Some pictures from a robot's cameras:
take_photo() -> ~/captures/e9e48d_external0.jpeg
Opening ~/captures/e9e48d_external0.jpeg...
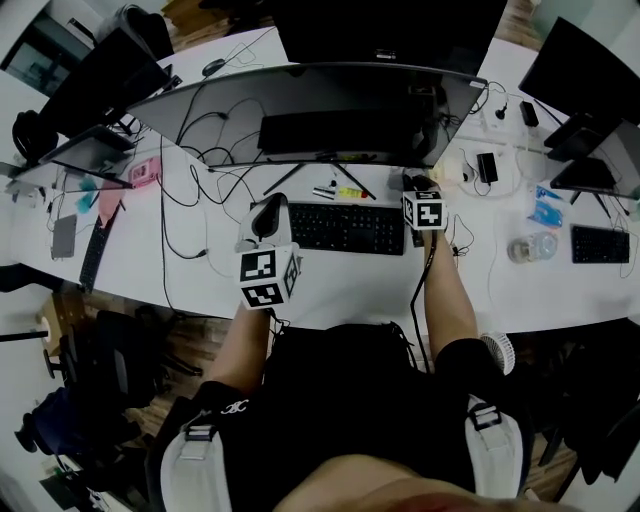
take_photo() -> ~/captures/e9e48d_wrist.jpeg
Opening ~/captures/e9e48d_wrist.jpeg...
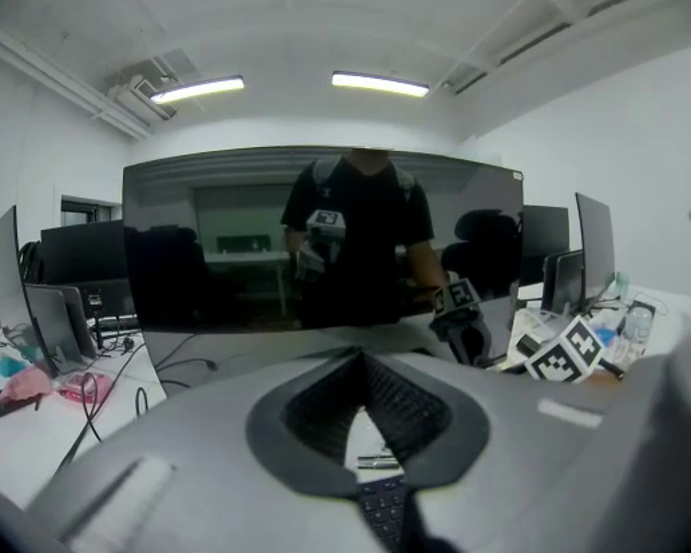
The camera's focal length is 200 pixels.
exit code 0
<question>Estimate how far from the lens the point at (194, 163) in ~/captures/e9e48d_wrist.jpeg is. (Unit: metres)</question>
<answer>0.19</answer>
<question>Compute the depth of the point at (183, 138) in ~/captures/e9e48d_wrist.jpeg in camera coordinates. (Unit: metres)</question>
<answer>2.06</answer>
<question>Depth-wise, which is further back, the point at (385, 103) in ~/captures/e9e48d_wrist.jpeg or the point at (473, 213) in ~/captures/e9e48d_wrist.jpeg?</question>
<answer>point at (385, 103) in ~/captures/e9e48d_wrist.jpeg</answer>
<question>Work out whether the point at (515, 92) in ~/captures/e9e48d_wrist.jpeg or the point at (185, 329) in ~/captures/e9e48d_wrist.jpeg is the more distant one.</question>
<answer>point at (515, 92) in ~/captures/e9e48d_wrist.jpeg</answer>
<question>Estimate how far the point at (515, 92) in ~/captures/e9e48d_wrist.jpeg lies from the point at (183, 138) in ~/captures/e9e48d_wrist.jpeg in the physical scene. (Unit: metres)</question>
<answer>4.68</answer>
